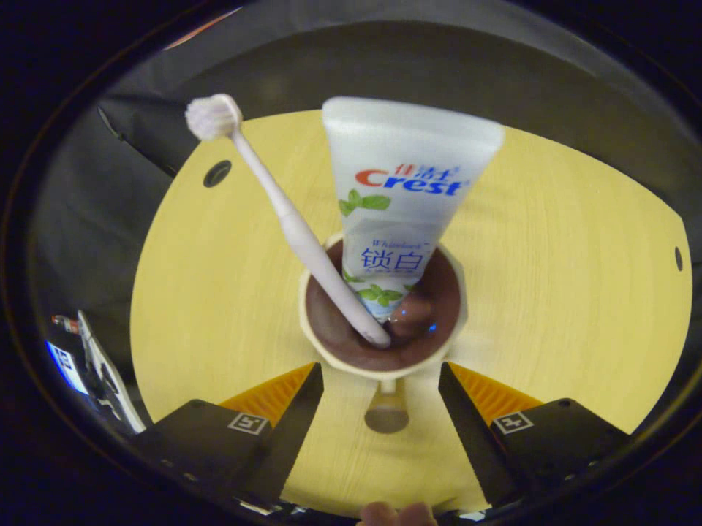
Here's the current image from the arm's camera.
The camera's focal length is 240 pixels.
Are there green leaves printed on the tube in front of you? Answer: Yes, green leaves are printed on the tube.
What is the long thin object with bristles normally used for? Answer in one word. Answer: Brushing
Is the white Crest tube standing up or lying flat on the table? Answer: It is standing up, leaning slightly inside the cup.
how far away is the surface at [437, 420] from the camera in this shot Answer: 16.2 cm
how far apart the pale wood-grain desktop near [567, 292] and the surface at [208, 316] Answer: 39.2 cm
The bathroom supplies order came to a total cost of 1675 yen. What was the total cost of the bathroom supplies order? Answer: 1675 yen
